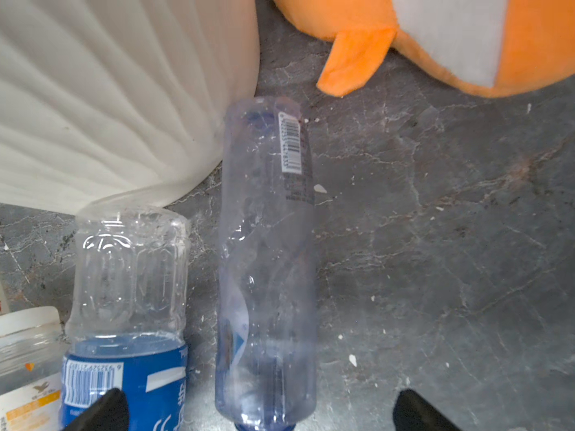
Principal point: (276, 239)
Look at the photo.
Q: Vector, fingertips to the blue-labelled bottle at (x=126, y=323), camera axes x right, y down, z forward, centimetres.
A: [-6.7, -1.4, 4.3]
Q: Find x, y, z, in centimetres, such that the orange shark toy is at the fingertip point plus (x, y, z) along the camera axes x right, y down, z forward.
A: [10.3, -13.0, 2.4]
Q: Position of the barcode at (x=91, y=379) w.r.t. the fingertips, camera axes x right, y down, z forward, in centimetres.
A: [-7.9, 0.9, 3.5]
